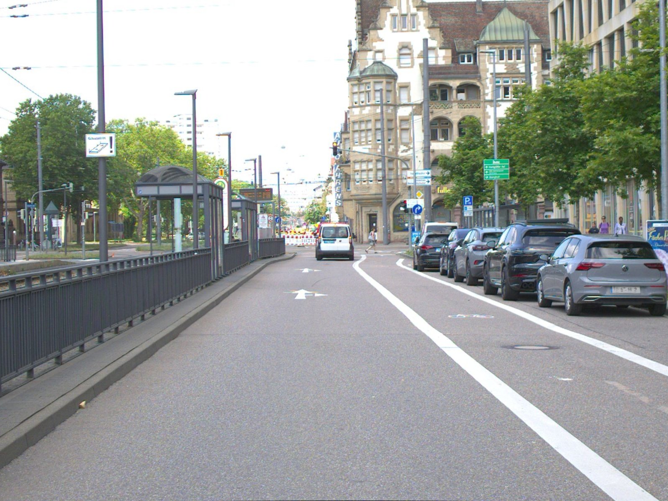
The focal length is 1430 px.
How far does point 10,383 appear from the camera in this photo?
38.3 feet

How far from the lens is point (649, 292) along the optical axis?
24.7 m

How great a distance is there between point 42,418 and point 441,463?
312 cm

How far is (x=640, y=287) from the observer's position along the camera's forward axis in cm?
2454

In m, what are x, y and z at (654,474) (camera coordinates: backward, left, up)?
(-9.05, -2.03, -1.41)

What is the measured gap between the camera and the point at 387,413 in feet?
39.1

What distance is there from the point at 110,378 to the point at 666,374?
5971mm

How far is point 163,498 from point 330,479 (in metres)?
1.12

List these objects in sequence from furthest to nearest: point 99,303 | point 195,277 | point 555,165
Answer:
point 555,165
point 195,277
point 99,303

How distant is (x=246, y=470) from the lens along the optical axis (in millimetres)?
9263

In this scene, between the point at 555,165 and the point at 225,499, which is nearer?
the point at 225,499

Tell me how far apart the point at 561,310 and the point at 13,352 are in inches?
660

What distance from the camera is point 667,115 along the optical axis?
120ft

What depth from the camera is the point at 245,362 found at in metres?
16.5

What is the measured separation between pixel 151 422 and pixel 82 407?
64 cm

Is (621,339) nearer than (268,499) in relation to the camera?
No

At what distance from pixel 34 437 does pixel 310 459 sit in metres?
1.90

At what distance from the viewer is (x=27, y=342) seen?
1241cm

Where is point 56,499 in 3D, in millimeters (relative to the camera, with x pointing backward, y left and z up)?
(-8194, 1589, -1416)

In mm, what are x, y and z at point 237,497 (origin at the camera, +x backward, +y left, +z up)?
(-8185, 552, -1405)

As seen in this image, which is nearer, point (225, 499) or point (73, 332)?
point (225, 499)

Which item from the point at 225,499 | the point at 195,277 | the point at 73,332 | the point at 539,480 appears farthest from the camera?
the point at 195,277

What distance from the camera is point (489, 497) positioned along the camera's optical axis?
8.24 meters
